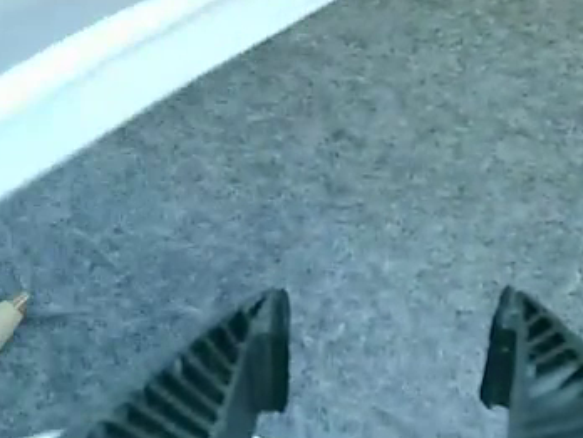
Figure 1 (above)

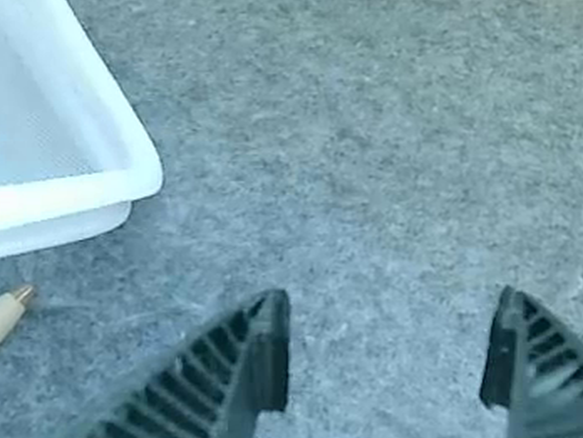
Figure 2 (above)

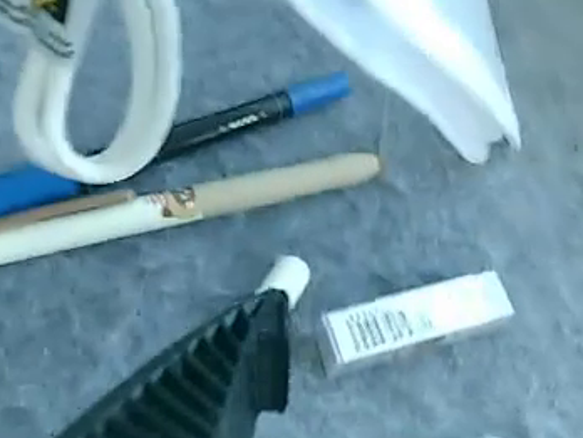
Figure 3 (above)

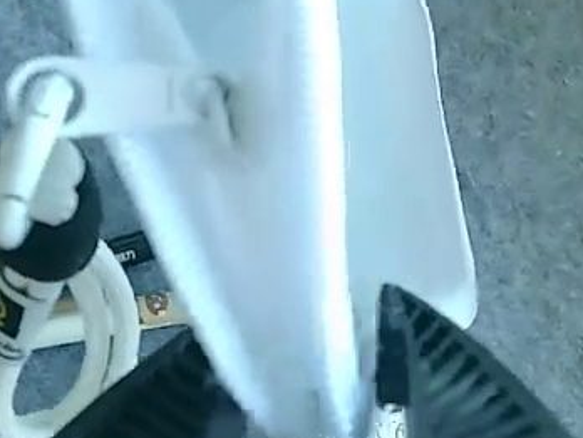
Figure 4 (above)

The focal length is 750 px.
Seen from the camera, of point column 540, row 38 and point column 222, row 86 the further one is point column 540, row 38.
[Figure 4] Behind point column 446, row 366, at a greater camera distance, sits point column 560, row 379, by 0.178 meters.
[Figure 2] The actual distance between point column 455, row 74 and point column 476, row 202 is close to 0.055 meters.
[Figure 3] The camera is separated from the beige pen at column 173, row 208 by 0.227 meters.
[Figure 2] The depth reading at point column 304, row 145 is 0.254 meters.
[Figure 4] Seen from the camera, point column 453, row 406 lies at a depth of 0.097 meters.
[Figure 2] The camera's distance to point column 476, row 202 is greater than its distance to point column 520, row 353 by 0.133 meters.
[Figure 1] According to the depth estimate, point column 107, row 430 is 0.091 meters from the camera.
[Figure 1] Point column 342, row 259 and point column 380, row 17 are 0.105 meters apart.
